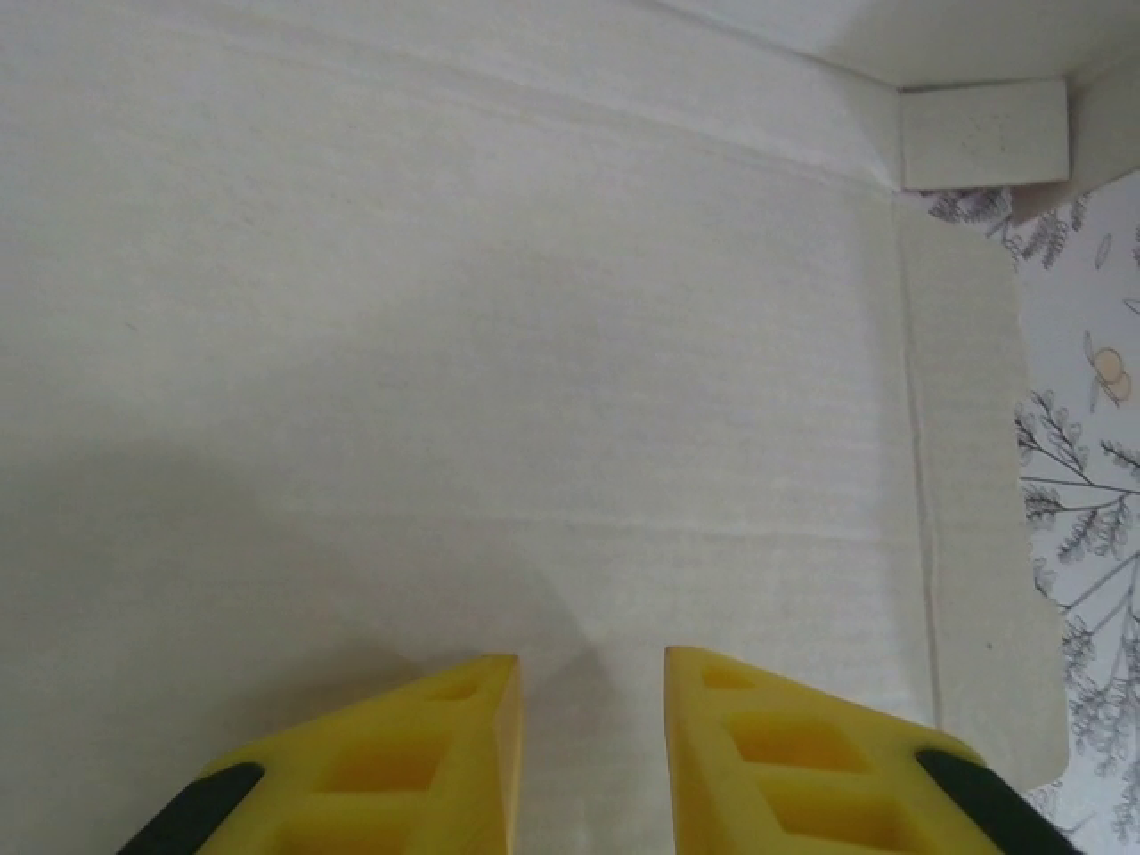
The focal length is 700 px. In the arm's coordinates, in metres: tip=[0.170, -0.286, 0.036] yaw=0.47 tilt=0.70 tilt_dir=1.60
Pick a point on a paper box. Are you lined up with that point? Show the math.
Paper box: pixel (446, 330)
Where the gripper would land if it went straight down: (542, 658)
Gap right in the picture ≈ -0.017 m
Gap up in the picture ≈ 0.055 m
Picture right, in the arm's axes = (cos(yaw), sin(yaw)) = (cos(0.47), sin(0.47)) = (0.892, 0.453)
Picture up, in the arm's axes = (-sin(yaw), cos(yaw)) = (-0.453, 0.892)
Move = gap right × picture right + gap up × picture up = -0.017 × (0.892, 0.453) + 0.055 × (-0.453, 0.892) = (-0.040, 0.041) m
Goal = tip + move = (0.170, -0.286) + (-0.040, 0.041) = (0.130, -0.245) m
Distance to move = √((-0.040)² + 0.041²) = 0.057 m
Lined up (within 0.02 m)? 0.057 ≥ 0.02, so no
